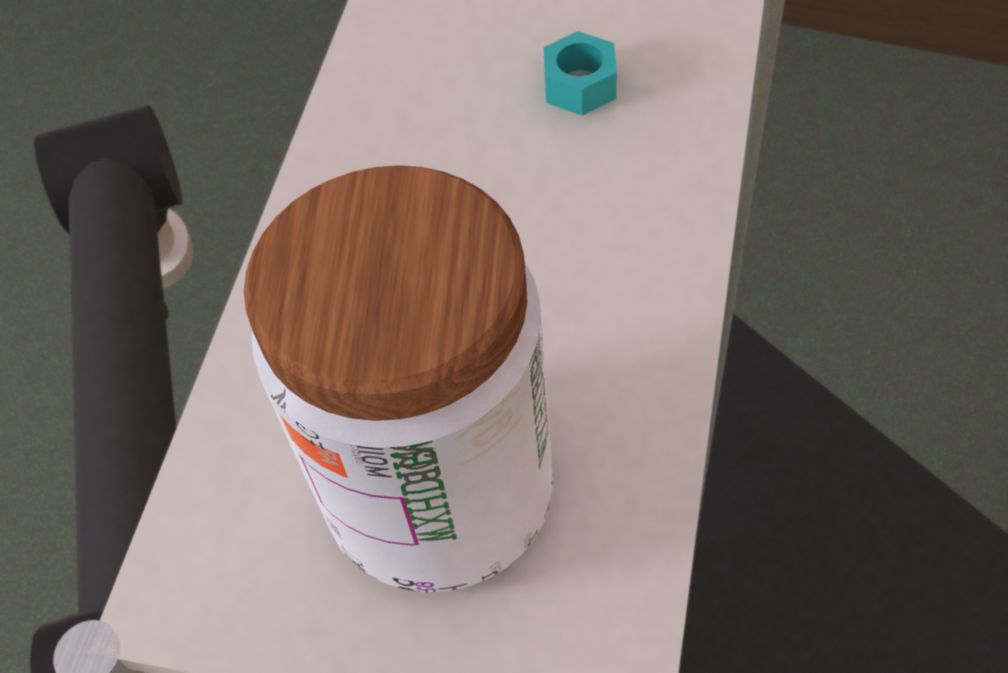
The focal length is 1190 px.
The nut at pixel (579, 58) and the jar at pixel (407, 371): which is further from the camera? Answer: The nut sits farther back.
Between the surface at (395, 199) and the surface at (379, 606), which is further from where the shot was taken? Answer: Probably the surface at (379, 606).
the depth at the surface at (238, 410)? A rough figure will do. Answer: That's 37 centimetres.
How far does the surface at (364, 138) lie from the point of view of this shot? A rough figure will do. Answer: Roughly 43 centimetres.
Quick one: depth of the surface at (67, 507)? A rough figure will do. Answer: It's 205 centimetres away.
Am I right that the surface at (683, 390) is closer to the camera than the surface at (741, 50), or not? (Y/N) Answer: Y
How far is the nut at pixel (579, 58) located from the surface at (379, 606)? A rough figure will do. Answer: The distance is about 22 centimetres.
